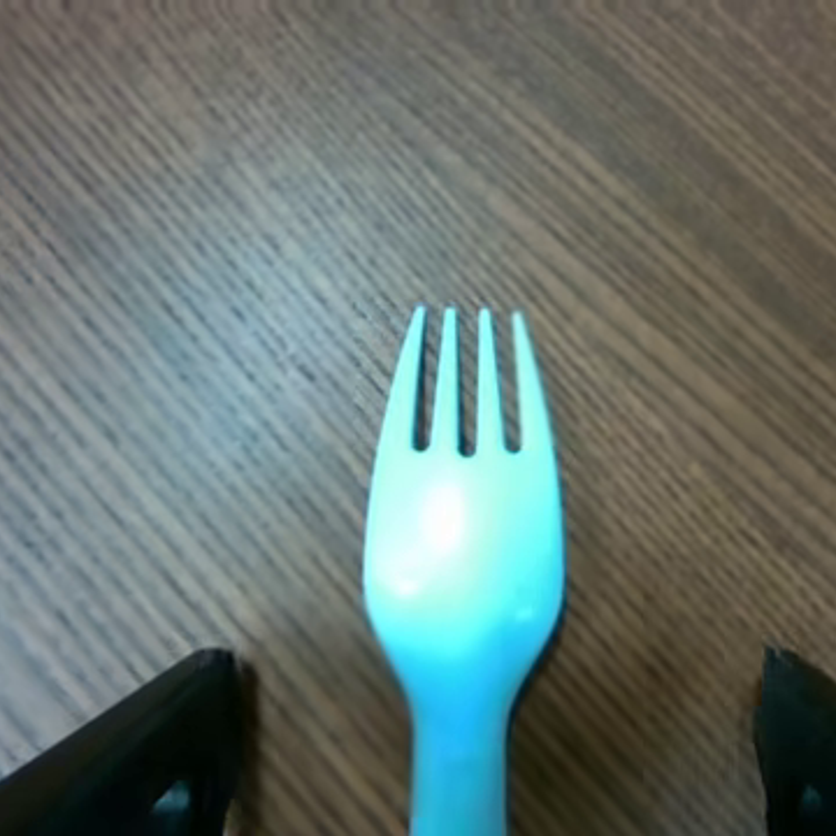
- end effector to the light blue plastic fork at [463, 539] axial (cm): 1.3
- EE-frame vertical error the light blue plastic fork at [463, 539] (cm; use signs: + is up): 1.4
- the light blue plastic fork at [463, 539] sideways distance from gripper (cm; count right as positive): -0.5
